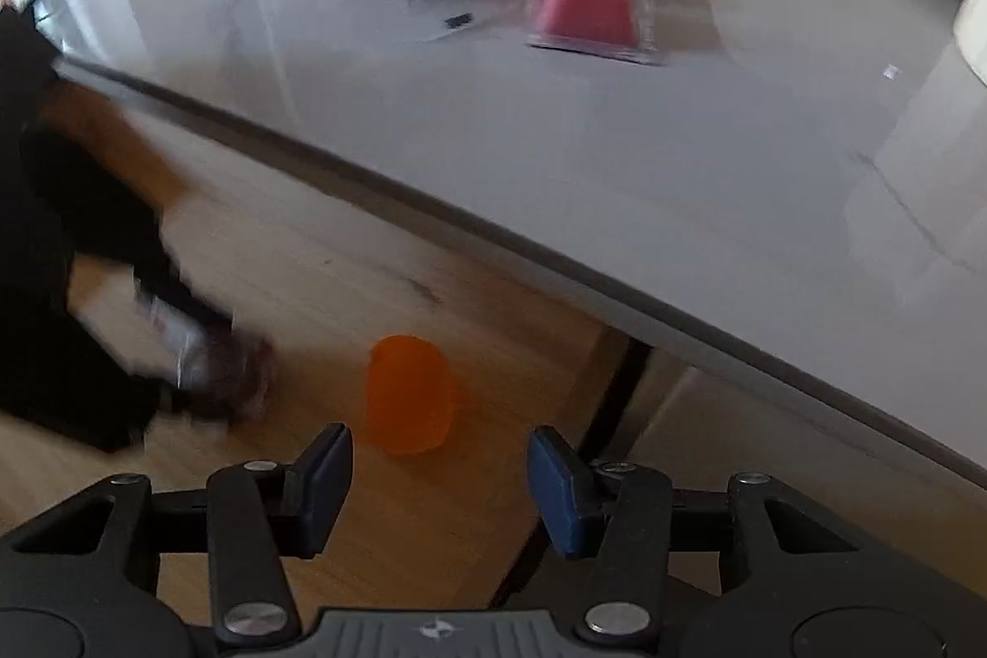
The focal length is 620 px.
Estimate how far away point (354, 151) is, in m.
0.15
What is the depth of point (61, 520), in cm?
6.9
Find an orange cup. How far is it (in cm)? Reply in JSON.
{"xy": [411, 396], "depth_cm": 28.1}
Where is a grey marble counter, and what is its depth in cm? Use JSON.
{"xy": [596, 149], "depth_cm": 14.7}
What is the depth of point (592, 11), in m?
0.17
